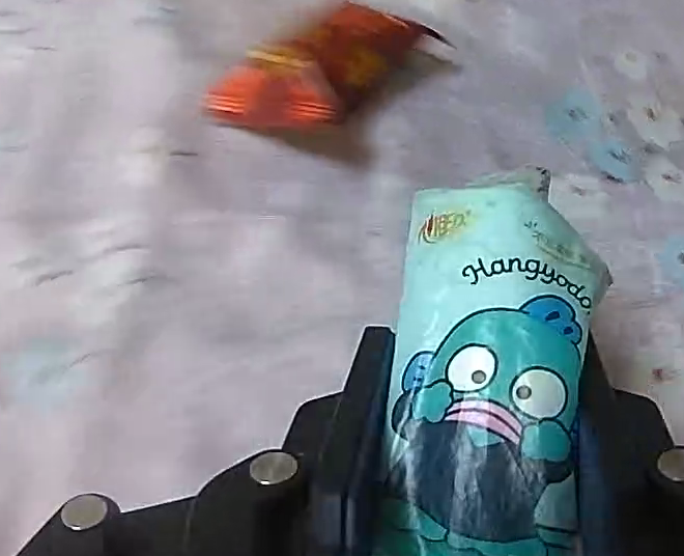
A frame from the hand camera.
[request] Estimate how far point (206, 139) lies from point (176, 332) in the physical scene. A rough figure will do.
[reply] The distance from point (176, 332) to point (206, 139) is 74mm.
[request] Does point (129, 213) fall at a range of less than 270mm from the camera? Reply YES or NO.
[reply] YES.
[request] How far away does point (81, 66) sit from the point where this was shot? A rough figure will do.
[reply] Looking through the camera, point (81, 66) is about 243mm away.
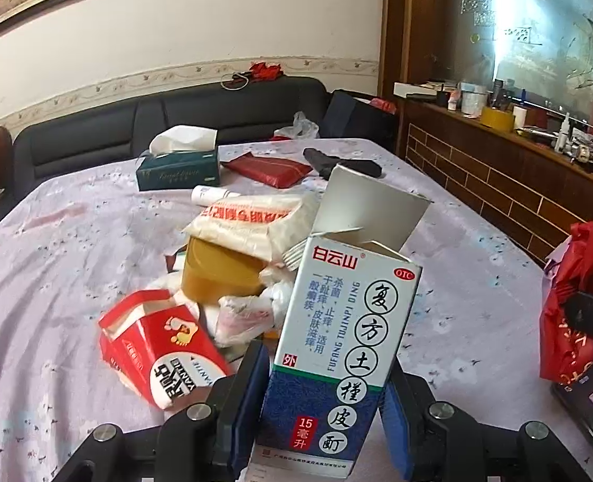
[request] Estimate how far point (312, 61) lies from point (473, 215) in the physical scene. A rough figure will do.
[reply] The distance from point (473, 215) to point (312, 61) is 1562mm.
[request] Does point (346, 116) fall at a range of less than 3000mm from the camera? Reply YES or NO.
[reply] YES.
[request] How far away does point (312, 61) sit from the point where this was shot? A rough figure will do.
[reply] Looking through the camera, point (312, 61) is about 1641mm away.
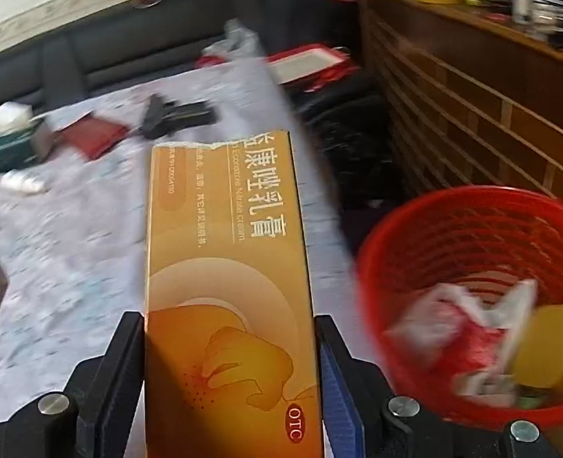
[request] Estimate how far point (168, 0) lies from point (20, 44) in the physical scene. A rough figure will do.
[reply] The distance from point (20, 44) to point (168, 0) is 714mm.
[request] Does point (374, 38) fall at a range of less than 2000mm from the camera? Reply YES or NO.
[reply] YES.
[request] How far away does point (102, 144) sit from the point where this was shot? A rough figure will do.
[reply] Looking through the camera, point (102, 144) is about 572mm away.
